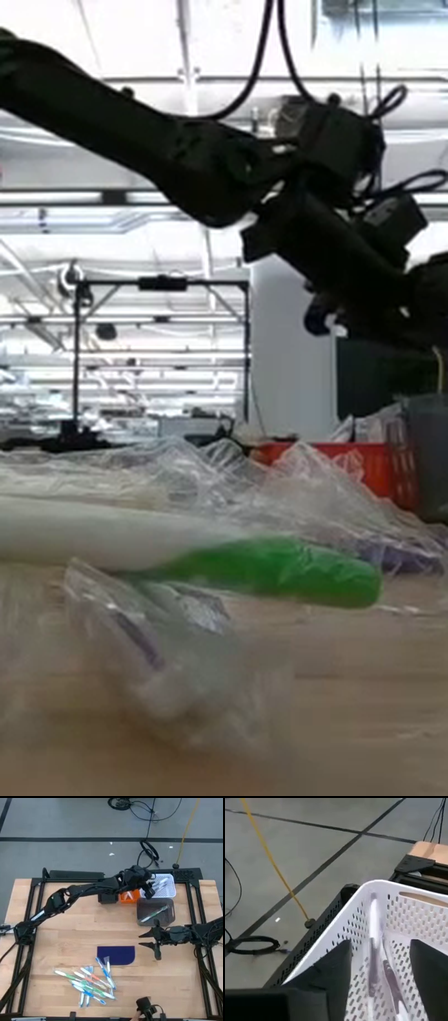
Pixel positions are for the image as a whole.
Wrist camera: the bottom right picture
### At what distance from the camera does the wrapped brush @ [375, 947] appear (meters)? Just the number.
0.238

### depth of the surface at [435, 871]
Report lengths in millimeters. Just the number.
348

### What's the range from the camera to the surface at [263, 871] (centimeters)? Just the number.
212.5

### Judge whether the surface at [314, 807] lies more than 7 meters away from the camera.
No.

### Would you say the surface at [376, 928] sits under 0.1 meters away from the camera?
No.

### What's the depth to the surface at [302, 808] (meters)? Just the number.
3.322

